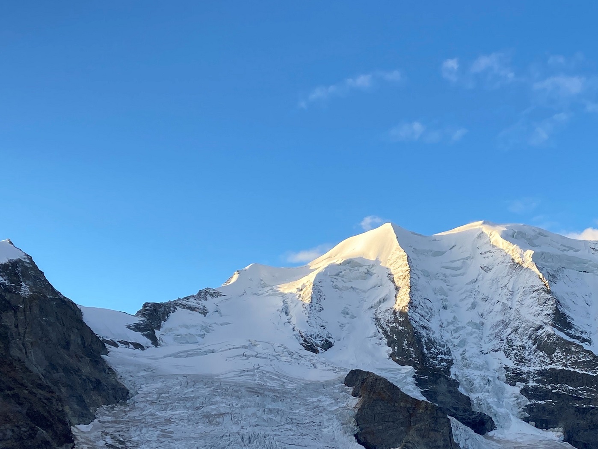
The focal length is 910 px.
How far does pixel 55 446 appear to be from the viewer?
62.3 metres

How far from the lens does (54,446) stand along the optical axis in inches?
2443

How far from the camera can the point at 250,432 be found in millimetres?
71635

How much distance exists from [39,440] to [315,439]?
2315cm

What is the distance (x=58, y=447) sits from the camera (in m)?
62.9

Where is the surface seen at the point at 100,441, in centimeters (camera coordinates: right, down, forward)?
(-1504, 1669, 7088)

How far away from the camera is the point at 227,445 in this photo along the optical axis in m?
69.3

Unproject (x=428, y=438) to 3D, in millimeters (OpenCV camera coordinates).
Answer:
(11172, 18474, 76850)

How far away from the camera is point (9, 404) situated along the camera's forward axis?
6192 centimetres

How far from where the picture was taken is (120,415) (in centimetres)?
7896

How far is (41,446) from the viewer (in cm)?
6030

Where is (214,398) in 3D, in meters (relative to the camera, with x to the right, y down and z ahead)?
(-7.29, 15.26, 80.24)

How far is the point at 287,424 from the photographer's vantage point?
3015 inches
